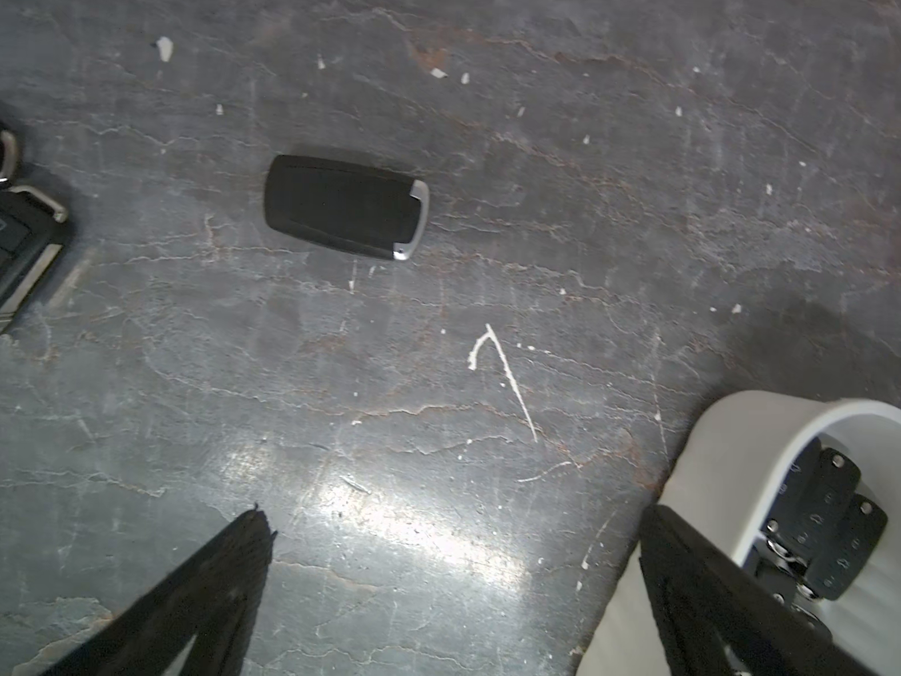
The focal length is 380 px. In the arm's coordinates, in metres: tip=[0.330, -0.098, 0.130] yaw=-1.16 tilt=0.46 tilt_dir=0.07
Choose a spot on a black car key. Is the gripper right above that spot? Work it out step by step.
Black car key: pixel (19, 250)
Where the gripper would land: (420, 409)
Offset right in the picture: about -0.173 m
Offset up in the picture: about 0.075 m
Picture right, in the arm's axes = (cos(yaw), sin(yaw)) = (cos(-1.16), sin(-1.16)) = (0.399, -0.917)
Picture up, in the arm's axes = (-sin(yaw), cos(yaw)) = (0.917, 0.399)
Move = offset right * picture right + offset up * picture up = -0.173 * (0.399, -0.917) + 0.075 * (0.917, 0.399) = (0.000, 0.189) m
New position = tip + move = (0.330, -0.098) + (0.000, 0.189) = (0.330, 0.091) m
Distance to move = sqrt(0.000^2 + 0.189^2) = 0.189 m
Lined up (within 0.02 m)? 0.189 >= 0.02, so no
